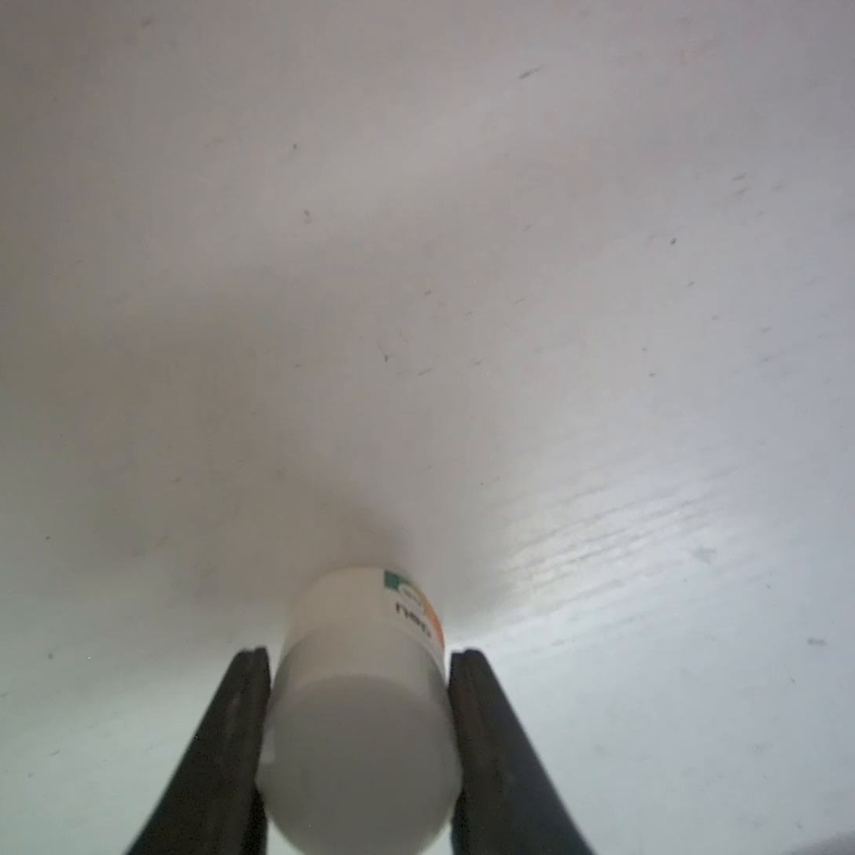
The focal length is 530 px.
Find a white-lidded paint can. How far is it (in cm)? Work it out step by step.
Location: (369, 804)
Edges: (268, 711), (450, 711)
Span in pixels = 450 − 268 = 182 px
Real span ≈ 2.6 cm
Depth = focal length × real span / span in pixels = 530 × 2.6 / 182 = 7.6 cm
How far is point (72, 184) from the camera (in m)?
0.105
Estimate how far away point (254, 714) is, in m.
0.078
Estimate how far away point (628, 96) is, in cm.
9.6
